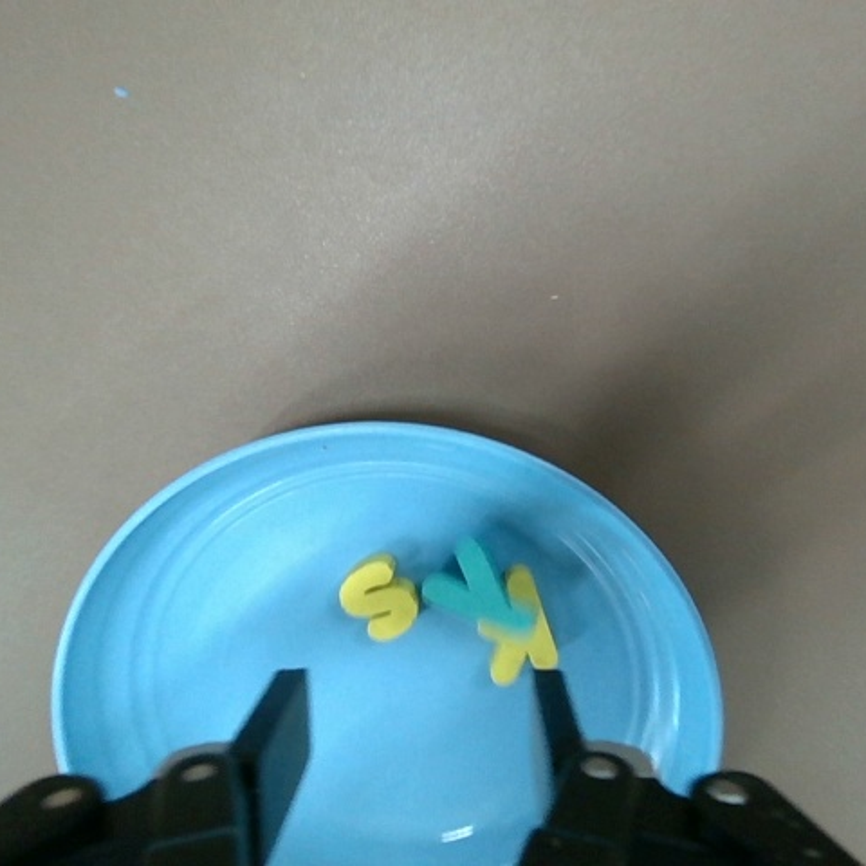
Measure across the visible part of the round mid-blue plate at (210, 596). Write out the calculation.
True span ≈ 18.4 cm
Edges: (60, 644), (708, 644)
Apparent span = 708 - 60 = 648 px
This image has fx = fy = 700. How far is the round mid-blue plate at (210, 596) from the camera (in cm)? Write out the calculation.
Distance = focal length * true span / apparent span = 700 * 18.4 / 648 = 19.9 cm
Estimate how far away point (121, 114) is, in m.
0.191
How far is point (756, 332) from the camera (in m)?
0.203
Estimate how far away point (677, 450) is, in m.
0.211
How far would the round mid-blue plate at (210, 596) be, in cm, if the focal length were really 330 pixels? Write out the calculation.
Distance = focal length * true span / apparent span = 330 * 18.4 / 648 = 9.4 cm
